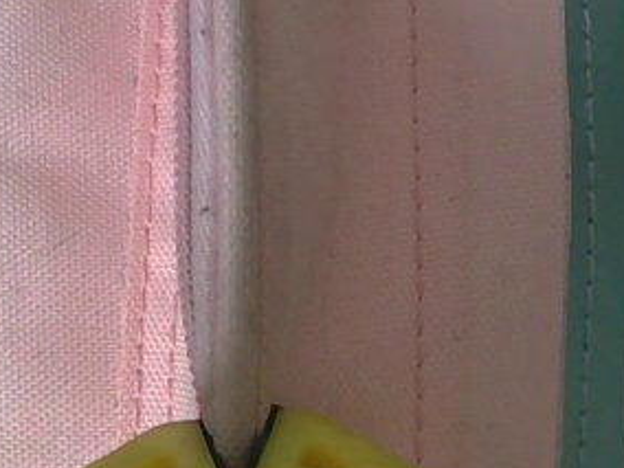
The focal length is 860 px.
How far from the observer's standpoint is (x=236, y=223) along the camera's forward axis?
0.090m

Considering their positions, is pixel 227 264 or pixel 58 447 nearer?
pixel 227 264

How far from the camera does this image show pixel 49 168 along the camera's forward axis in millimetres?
114

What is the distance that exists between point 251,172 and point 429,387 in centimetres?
3.8

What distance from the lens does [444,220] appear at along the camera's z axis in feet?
0.370

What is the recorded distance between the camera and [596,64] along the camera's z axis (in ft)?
0.348

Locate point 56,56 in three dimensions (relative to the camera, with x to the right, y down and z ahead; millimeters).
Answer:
(-36, -25, 115)

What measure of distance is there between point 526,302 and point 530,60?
3.0 centimetres

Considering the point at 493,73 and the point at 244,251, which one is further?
the point at 493,73

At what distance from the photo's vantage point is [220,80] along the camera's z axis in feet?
0.300

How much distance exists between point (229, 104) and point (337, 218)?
0.023 meters

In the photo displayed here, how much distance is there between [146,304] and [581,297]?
0.054 metres

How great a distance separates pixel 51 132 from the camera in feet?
0.375

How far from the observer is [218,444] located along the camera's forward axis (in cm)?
8.6

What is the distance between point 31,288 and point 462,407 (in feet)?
0.189

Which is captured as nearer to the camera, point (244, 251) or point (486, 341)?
point (244, 251)

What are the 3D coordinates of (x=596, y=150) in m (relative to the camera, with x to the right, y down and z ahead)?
(0.034, -0.010, 0.107)

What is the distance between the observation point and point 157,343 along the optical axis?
113 millimetres

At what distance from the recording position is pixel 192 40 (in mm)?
93

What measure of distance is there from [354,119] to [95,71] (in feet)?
0.120

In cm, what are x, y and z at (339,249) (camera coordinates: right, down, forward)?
(0.3, 0.2, 10.7)
